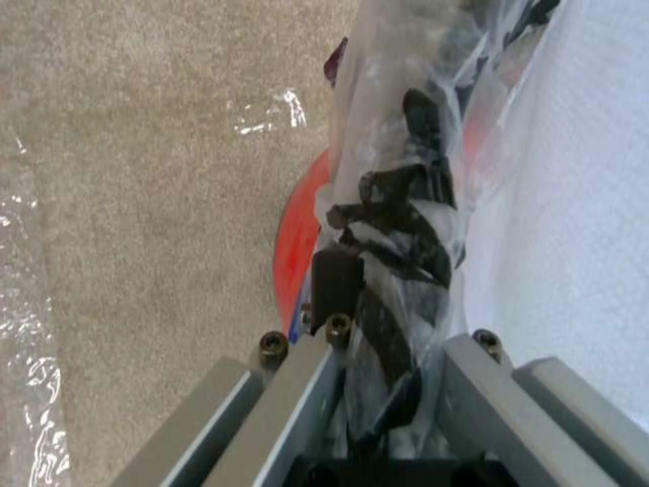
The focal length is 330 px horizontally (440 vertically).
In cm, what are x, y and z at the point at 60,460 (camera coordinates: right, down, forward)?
(-26.0, 16.0, 32.3)

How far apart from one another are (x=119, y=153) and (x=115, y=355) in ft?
0.541

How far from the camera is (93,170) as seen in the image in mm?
355

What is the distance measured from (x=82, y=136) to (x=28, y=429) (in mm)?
226

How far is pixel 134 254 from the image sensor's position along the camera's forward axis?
35.9 centimetres

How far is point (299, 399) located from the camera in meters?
0.076

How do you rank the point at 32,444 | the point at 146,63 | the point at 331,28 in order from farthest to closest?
1. the point at 331,28
2. the point at 146,63
3. the point at 32,444

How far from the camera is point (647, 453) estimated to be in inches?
2.47

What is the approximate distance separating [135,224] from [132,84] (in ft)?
0.409

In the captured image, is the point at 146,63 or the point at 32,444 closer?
the point at 32,444

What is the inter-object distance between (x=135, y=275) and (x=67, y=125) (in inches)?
5.59

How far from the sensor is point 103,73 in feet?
1.216

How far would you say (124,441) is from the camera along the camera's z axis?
343 mm

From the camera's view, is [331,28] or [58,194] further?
[331,28]

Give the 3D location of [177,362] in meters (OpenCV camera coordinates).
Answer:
(-0.161, 0.098, 0.363)

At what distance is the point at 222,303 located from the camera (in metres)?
0.385

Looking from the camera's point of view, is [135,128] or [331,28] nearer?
[135,128]

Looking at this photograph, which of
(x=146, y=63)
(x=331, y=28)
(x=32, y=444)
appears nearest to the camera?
(x=32, y=444)

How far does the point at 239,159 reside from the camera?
41.0cm

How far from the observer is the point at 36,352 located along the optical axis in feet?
1.051

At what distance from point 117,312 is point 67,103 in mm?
180

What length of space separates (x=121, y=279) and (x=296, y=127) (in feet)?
0.819

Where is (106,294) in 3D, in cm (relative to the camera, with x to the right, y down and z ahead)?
(-22.9, 4.0, 34.6)
